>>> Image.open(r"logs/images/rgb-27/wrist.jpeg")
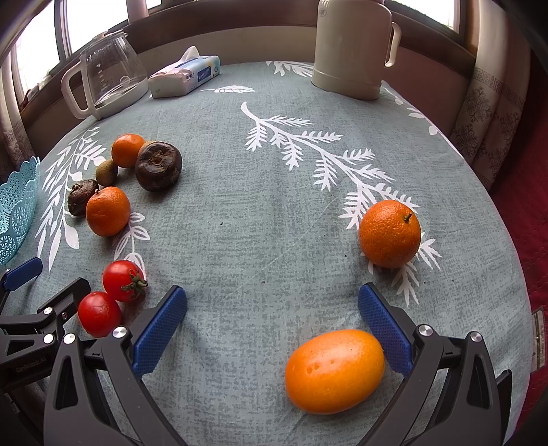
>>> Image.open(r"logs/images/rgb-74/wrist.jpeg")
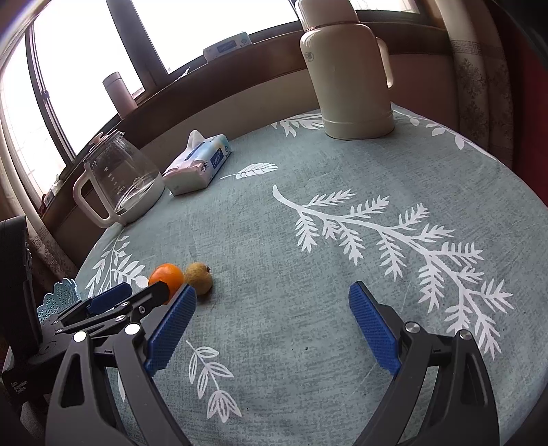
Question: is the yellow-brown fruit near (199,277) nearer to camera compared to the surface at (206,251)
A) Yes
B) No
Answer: A

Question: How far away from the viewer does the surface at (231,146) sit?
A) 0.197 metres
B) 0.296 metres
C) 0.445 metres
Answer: C

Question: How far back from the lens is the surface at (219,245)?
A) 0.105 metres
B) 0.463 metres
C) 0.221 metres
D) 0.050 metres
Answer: C

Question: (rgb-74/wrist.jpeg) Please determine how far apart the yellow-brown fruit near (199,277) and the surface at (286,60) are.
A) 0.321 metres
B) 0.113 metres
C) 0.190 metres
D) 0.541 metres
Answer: D

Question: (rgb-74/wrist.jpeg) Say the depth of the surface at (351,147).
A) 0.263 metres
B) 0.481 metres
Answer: A

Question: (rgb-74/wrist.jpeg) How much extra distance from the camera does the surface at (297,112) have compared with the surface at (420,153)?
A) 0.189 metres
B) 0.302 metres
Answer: B

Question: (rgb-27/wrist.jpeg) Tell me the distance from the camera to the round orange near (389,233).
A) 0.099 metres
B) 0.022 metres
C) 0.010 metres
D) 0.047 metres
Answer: A

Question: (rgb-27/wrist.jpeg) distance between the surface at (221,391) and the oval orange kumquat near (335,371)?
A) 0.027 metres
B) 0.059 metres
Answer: B

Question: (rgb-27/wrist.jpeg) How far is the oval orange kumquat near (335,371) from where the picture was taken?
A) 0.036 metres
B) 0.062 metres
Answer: B

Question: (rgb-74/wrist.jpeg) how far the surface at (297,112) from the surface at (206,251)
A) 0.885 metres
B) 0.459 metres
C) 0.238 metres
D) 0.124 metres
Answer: B

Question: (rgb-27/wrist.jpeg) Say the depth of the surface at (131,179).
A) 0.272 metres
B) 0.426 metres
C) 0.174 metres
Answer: C

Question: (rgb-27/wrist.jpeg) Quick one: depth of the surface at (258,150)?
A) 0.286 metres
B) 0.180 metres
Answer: B

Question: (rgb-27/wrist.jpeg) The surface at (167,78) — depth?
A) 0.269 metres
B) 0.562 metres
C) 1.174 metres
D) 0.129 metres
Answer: A

